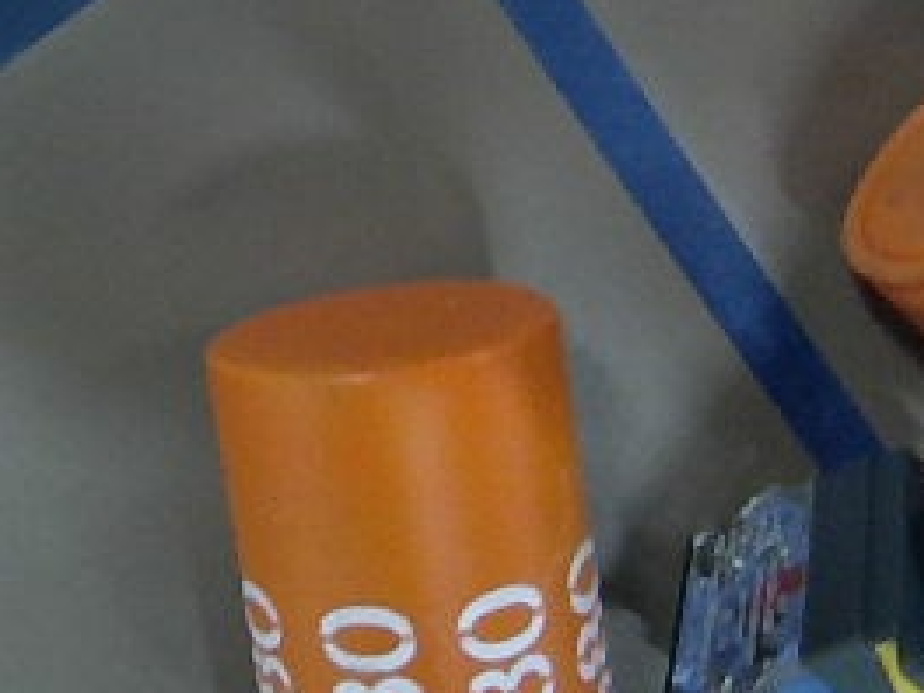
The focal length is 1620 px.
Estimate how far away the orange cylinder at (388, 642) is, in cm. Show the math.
Actual span: about 4.4 cm
Edges: (252, 663), (601, 610)
Apparent span = sqrt((601 - 252)^2 + (663 - 610)^2) = 353 px
Depth = focal length * actual span / apparent span = 1620 * 4.4 / 353 = 20.2 cm
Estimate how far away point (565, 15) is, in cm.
22.5
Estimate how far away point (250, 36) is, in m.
0.222
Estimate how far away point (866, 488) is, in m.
0.210
